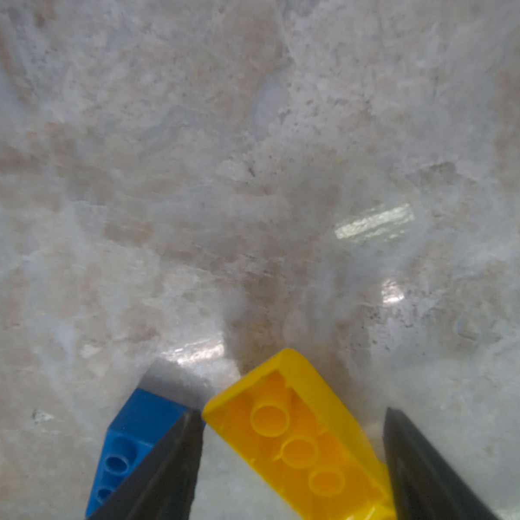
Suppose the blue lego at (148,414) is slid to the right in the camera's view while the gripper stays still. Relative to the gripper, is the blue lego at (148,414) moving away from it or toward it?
toward it

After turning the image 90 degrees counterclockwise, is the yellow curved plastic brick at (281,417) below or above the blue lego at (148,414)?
above

